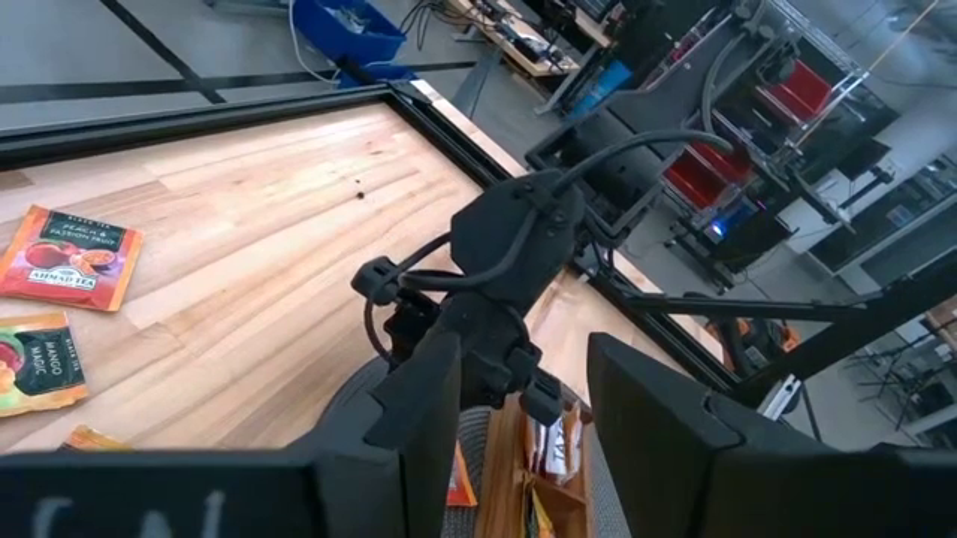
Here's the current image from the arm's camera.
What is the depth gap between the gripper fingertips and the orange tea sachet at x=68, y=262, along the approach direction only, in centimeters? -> 20.4 centimeters.
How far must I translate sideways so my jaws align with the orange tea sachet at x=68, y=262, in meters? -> 0.287 meters to the left.
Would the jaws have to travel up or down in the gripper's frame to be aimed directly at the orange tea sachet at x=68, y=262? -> Down.
